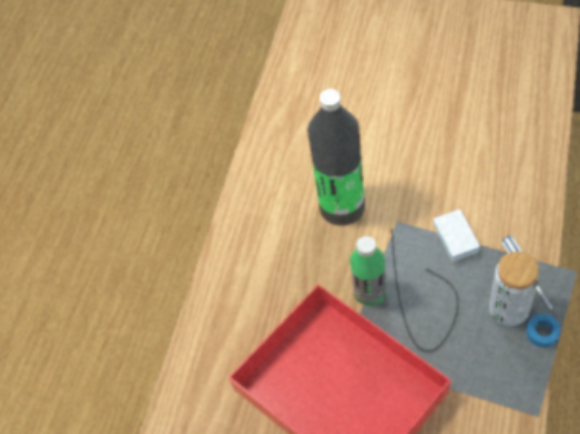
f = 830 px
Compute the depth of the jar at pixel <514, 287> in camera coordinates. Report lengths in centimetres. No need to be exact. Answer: 130 cm
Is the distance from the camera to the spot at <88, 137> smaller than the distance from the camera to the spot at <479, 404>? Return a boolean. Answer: False
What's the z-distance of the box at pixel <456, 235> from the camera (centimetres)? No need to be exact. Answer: 150 cm
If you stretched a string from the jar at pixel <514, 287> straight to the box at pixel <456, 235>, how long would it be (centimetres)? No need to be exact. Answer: 22 cm
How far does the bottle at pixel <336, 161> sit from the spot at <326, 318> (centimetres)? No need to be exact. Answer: 28 cm
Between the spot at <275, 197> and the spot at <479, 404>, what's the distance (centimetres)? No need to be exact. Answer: 56 cm
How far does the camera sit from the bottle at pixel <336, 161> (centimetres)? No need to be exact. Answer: 140 cm
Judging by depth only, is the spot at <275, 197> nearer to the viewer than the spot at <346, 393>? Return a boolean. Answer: False
